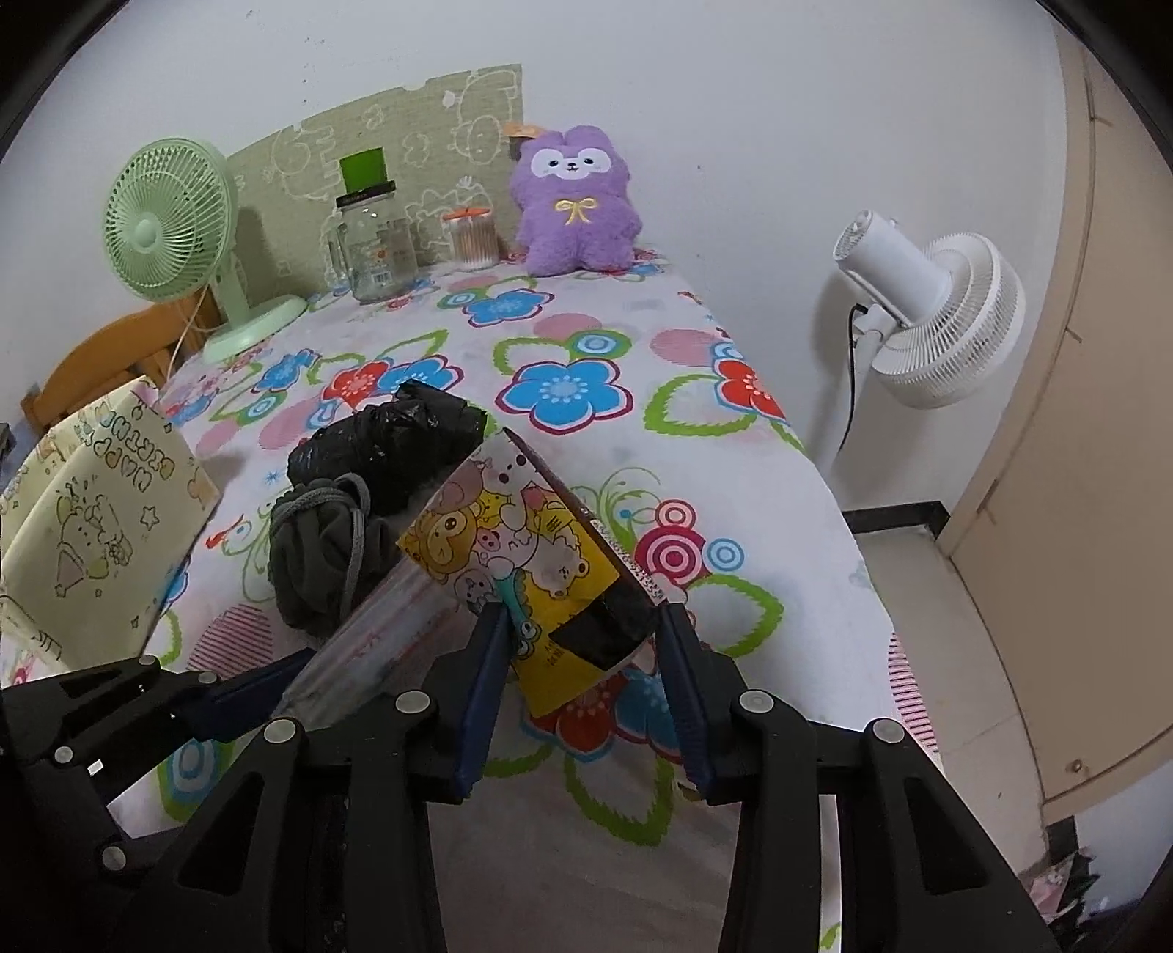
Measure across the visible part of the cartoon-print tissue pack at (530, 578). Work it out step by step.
Real size ≈ 7.4 cm
Endpoints: (445, 482), (612, 670)
Apparent size = √((612 - 445)² + (670 - 482)²) = 251 px
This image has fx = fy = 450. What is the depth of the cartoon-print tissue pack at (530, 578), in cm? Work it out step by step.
Depth = focal length × real size / apparent size = 450 × 7.4 / 251 = 13.3 cm
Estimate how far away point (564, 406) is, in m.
0.257
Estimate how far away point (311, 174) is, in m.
0.431
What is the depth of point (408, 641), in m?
0.138
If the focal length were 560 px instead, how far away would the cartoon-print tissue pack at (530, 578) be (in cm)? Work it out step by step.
Depth = focal length × real size / apparent size = 560 × 7.4 / 251 = 16.5 cm
